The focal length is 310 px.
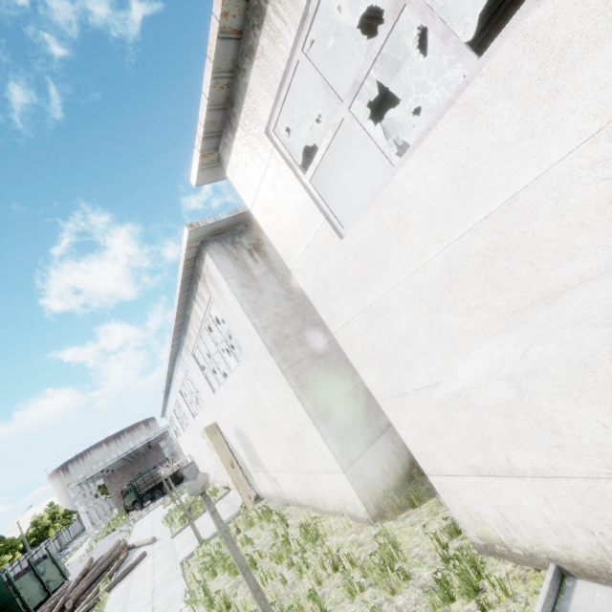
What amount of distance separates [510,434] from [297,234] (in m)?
3.89

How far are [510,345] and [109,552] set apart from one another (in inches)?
1064

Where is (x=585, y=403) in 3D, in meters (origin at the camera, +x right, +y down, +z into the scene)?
(2.56, 0.89, 2.80)

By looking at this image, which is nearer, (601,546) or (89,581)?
(601,546)

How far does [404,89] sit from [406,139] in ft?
4.21

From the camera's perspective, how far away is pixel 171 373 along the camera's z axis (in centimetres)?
1891

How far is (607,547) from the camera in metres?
3.14

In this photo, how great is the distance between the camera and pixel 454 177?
291 cm

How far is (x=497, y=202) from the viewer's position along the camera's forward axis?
2729 millimetres

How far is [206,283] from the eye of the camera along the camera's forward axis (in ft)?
29.3

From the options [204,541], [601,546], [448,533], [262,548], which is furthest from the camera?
[204,541]

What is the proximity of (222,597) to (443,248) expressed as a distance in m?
9.68

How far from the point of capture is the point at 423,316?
12.3ft

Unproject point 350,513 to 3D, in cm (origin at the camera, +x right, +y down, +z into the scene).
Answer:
(108, 503, 743)

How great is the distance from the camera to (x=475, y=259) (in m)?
3.05

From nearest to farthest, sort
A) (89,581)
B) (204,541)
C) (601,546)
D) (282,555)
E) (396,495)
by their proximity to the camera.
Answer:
(601,546) → (396,495) → (282,555) → (204,541) → (89,581)

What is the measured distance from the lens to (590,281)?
7.80 ft

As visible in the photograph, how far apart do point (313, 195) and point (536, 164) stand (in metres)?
2.72

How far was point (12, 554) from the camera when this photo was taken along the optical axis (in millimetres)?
57594

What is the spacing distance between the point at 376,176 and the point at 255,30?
173 inches

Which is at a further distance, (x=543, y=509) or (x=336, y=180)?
(x=336, y=180)

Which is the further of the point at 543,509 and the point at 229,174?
the point at 229,174

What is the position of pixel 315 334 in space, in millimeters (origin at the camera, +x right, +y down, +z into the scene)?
(245, 760, 8242)
